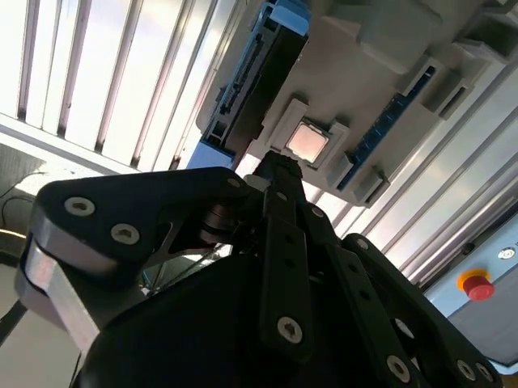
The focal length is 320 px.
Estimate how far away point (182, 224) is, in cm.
10.1
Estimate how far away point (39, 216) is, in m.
0.070
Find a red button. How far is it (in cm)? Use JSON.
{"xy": [479, 288], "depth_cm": 36.4}
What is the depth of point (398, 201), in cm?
36.9
